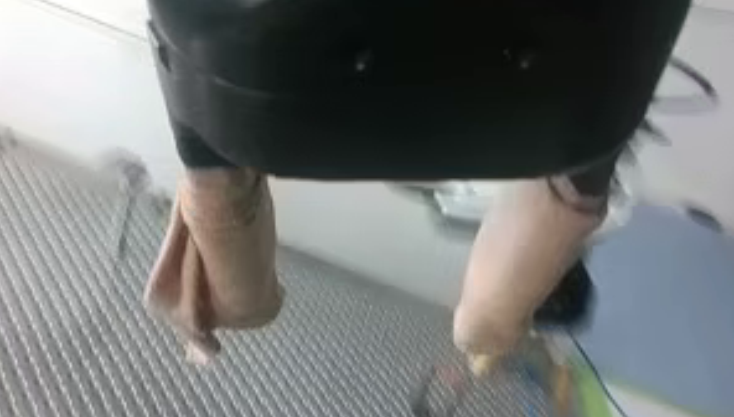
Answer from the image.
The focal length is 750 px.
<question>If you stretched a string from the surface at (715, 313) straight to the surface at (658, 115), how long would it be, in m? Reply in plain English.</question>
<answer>Going straight from the surface at (715, 313) to the surface at (658, 115) covers 0.485 meters.</answer>
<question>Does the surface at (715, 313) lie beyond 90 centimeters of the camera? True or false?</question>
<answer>true</answer>
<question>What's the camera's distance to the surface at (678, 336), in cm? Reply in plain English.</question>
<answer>Along the camera's viewing axis, the surface at (678, 336) is 112.4 centimeters out.</answer>
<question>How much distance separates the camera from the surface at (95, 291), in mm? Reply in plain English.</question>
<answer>From the viewpoint of this photo, the surface at (95, 291) is 760 millimeters away.</answer>
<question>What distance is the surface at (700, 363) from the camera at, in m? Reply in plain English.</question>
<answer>The distance between the lens and the surface at (700, 363) is 1.088 meters.</answer>
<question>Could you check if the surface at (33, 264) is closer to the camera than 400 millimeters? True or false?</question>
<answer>false</answer>
